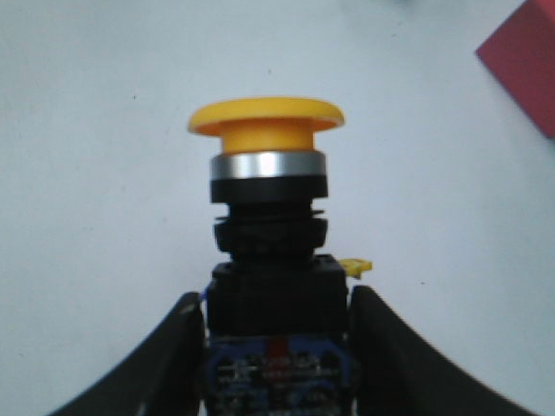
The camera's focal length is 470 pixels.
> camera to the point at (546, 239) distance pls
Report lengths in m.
0.242 m
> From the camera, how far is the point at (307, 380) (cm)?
9.7 cm
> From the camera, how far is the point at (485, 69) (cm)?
25.1 cm
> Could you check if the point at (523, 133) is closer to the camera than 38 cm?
yes
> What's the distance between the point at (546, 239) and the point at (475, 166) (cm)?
5.1 cm
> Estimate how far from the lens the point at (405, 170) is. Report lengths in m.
0.244 m
